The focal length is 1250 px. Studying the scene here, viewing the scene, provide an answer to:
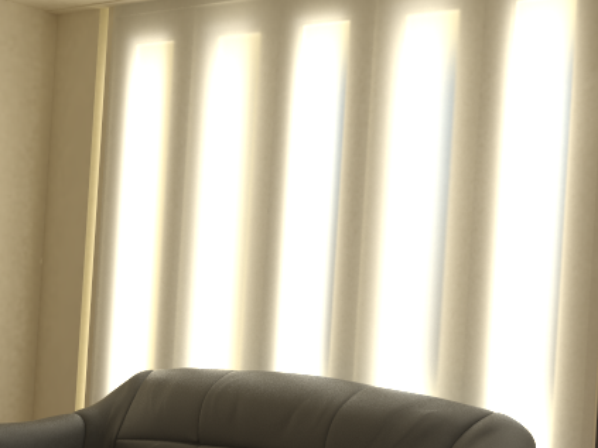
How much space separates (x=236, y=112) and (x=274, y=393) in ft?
4.65

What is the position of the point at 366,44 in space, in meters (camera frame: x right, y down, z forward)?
(0.28, -0.73, 5.17)

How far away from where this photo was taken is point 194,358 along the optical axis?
5.75m

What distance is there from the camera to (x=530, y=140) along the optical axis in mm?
4567

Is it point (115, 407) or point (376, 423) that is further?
point (115, 407)

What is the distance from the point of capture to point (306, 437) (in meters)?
4.65

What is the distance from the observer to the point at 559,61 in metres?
4.51

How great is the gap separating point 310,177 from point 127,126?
49.3 inches

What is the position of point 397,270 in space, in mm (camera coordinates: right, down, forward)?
(391, 184, 4958)

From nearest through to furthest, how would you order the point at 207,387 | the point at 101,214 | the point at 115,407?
the point at 207,387, the point at 115,407, the point at 101,214

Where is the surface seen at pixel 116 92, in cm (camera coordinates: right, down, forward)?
(-87, -63, 628)

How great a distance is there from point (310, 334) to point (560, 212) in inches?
51.4

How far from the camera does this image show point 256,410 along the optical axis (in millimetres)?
4862

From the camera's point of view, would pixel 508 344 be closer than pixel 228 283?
Yes

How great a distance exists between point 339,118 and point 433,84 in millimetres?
498

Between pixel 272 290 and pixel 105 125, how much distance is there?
4.77 feet

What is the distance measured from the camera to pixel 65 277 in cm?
648

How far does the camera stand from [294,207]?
538 centimetres

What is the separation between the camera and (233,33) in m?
5.74

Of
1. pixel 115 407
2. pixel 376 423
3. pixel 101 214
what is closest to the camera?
pixel 376 423

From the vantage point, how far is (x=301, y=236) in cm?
534

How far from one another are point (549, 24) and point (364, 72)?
0.90 m

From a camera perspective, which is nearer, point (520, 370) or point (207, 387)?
point (520, 370)
